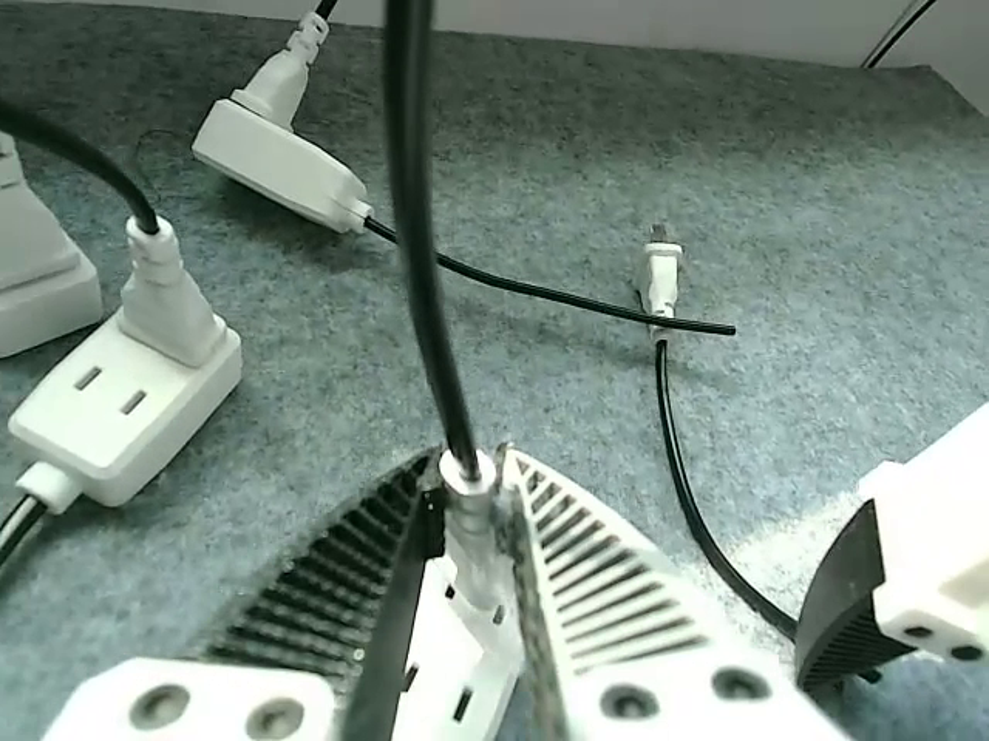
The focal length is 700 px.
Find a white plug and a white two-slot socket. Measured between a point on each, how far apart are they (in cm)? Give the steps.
White plug: at (50, 284), depth ≈ 17.2 cm
White two-slot socket: at (118, 408), depth ≈ 15.8 cm
Gap in the image plane ≈ 3.8 cm
Depth gap = 17.2 − 15.8 = 1.4 cm
Straight-line distance = √(gap in the image plane² + depth gap²) = √(3.8² + 1.4²) = 4.0 cm
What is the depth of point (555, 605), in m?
0.091
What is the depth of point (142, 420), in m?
0.158
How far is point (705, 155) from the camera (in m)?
0.350
